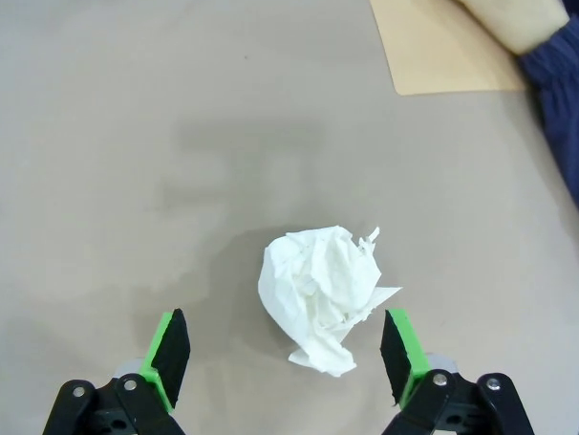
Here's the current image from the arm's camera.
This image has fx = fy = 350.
Query: From where the camera sits, does the point at column 324, row 295 lie nearer than the point at column 470, row 234? True or false?
Result: True
Query: How far off is the crumpled paper located at column 320, row 299 from whoever took this picture, in meters?
Result: 0.162 m
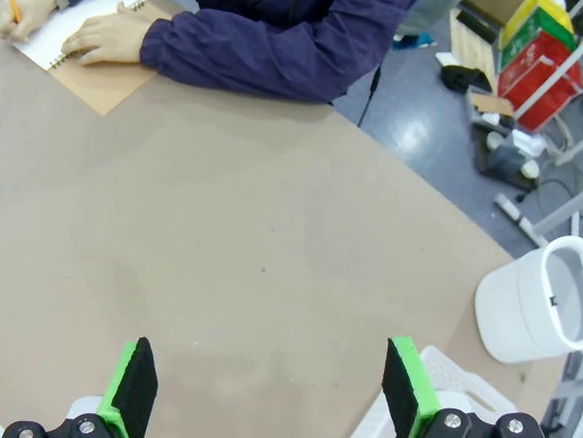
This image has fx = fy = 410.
Query: From where the camera sits, does the paper located at column 89, row 9 lie nearer than the point at column 354, row 265? True or false?
Result: False
Query: How far off is the point at column 467, row 228 from whoever took this picture, in meters?
Result: 0.553 m
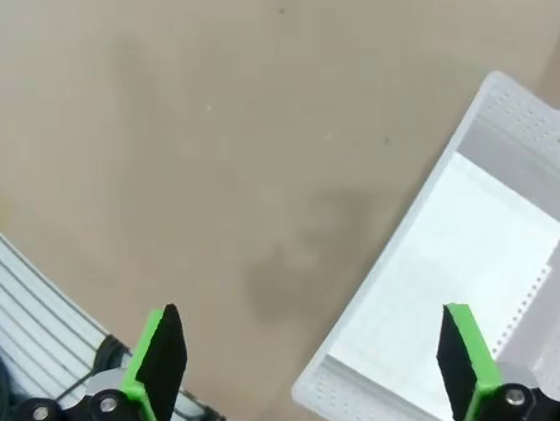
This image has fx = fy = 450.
Query: How far off is the paper located at column 457, row 267 from whoever took this picture, in meters?
Result: 0.377 m
